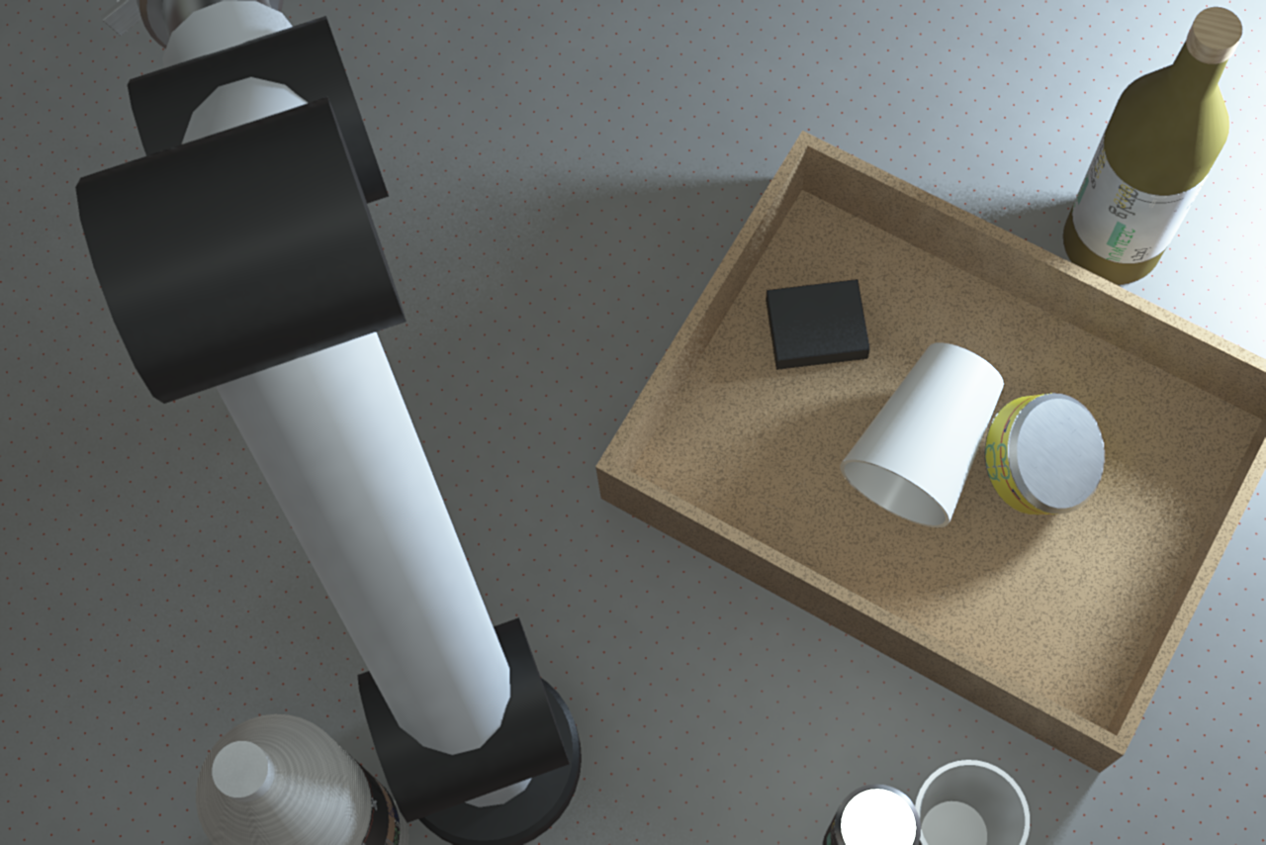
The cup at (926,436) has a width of 0.07m.
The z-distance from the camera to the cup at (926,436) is 1.27m.
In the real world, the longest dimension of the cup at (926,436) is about 0.13m.
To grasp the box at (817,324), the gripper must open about 0.07m.
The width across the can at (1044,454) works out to 0.09m.
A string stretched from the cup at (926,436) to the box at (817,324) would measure 0.14m.
